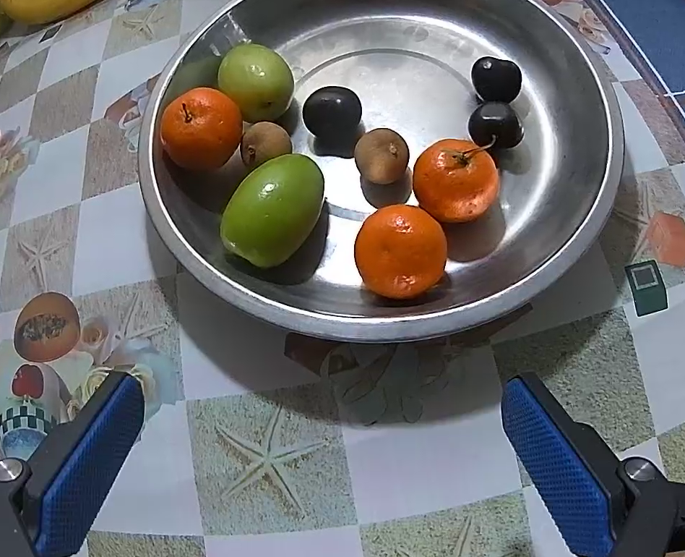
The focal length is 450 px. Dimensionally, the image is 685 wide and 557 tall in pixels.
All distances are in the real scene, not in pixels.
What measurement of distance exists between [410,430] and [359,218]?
97 mm

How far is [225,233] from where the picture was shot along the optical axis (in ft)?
0.58

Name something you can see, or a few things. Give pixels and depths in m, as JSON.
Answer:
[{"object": "steel bowl", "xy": [574, 217], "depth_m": 0.165}, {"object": "desk", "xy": [264, 542], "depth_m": 0.159}, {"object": "silvery bowl", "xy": [574, 43], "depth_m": 0.185}]

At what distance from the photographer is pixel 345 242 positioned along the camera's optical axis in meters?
0.20

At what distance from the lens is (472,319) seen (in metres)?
0.15

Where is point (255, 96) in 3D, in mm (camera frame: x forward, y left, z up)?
(200, 42, 88)

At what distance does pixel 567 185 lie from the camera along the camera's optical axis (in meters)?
0.19

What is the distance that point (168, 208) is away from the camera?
0.596ft

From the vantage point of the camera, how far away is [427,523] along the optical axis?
0.508 ft

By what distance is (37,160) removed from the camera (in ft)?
0.81

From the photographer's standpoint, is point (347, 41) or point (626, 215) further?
point (347, 41)

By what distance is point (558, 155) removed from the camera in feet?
0.65

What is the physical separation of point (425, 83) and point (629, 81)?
5.19 inches

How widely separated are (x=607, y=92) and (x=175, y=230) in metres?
0.21

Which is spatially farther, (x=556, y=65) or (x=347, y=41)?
(x=347, y=41)

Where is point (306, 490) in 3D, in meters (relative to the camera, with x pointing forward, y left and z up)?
(0.166, 0.014, -0.086)

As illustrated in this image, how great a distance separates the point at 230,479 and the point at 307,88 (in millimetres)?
203
